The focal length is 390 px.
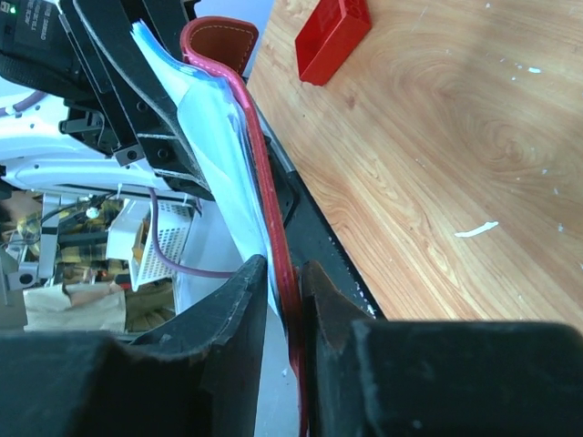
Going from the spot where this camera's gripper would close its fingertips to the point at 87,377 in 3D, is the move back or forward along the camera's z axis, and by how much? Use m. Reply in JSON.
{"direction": "back", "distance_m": 0.118}

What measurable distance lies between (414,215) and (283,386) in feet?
0.92

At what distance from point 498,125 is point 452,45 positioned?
0.09 metres

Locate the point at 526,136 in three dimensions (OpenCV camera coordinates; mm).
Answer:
(146, -51, 238)

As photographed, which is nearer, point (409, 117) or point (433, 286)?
point (433, 286)

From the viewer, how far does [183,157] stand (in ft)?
0.75

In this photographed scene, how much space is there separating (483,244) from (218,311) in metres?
0.22

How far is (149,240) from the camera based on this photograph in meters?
0.90

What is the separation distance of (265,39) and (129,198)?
1.467ft

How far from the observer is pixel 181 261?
1.00 m

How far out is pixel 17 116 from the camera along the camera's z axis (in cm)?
37.6

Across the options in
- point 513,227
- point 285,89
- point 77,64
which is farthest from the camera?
point 285,89

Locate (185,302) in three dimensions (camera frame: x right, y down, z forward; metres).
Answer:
(-0.250, 0.199, 0.929)

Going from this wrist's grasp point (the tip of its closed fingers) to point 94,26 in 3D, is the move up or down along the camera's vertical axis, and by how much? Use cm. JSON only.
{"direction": "up", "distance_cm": 11.5}

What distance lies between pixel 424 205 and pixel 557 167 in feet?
0.33

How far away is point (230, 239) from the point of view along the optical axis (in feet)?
2.31

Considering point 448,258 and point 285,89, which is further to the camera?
point 285,89

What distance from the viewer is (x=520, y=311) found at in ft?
0.75

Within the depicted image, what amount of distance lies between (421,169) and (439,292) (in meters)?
0.10

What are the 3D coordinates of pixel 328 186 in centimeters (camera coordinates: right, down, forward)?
(4.1, -3.6, 43.5)

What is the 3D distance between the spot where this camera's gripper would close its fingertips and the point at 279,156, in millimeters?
422

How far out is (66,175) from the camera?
48.0cm

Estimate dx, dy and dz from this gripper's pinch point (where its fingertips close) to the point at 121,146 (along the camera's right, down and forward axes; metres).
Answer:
(-0.105, -0.063, 0.100)

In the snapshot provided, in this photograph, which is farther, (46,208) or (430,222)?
(46,208)

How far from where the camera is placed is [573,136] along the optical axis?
8.41 inches

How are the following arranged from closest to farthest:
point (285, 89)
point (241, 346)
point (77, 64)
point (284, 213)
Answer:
point (241, 346)
point (77, 64)
point (284, 213)
point (285, 89)

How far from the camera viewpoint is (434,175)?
0.30m
